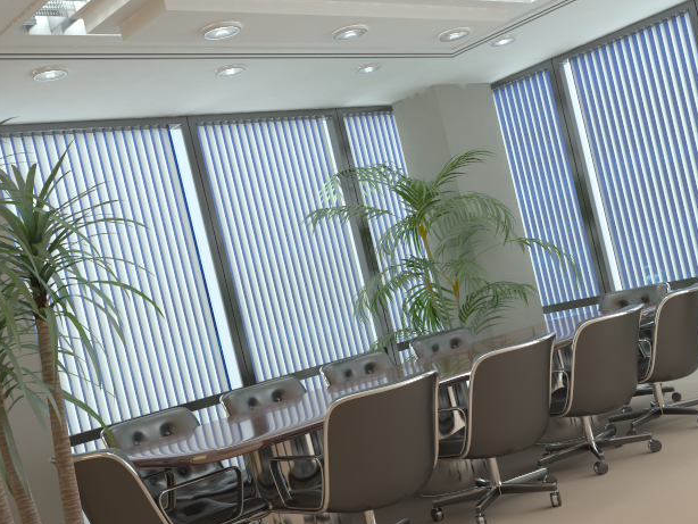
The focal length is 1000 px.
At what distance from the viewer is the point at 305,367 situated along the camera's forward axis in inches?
344

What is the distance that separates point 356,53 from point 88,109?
199cm

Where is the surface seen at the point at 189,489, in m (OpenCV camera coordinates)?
(-0.93, 1.33, 5.88)

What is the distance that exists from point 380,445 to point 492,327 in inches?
199

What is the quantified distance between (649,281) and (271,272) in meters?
3.44

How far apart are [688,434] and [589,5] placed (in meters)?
3.49

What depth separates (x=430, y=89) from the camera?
9.39 meters

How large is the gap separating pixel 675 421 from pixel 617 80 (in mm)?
3758

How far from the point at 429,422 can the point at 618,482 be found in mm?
1260

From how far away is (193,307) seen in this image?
27.0ft

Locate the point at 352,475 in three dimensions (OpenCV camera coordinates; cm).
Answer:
(2, 93, 434)

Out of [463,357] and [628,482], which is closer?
[628,482]

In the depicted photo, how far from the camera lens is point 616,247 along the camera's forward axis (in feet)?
30.4

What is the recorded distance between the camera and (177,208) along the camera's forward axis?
830 cm

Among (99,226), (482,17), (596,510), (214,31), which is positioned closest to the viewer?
(596,510)

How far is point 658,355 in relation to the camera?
5.99m

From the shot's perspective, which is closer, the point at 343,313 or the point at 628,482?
the point at 628,482

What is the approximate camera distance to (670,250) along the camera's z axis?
8.80m

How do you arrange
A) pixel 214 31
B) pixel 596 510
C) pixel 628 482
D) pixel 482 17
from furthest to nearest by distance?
1. pixel 482 17
2. pixel 214 31
3. pixel 628 482
4. pixel 596 510

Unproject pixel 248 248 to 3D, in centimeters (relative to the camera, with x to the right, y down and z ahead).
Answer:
(-85, -11, 863)

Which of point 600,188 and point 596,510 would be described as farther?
point 600,188

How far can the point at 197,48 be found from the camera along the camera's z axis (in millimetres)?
6500

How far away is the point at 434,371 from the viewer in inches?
179
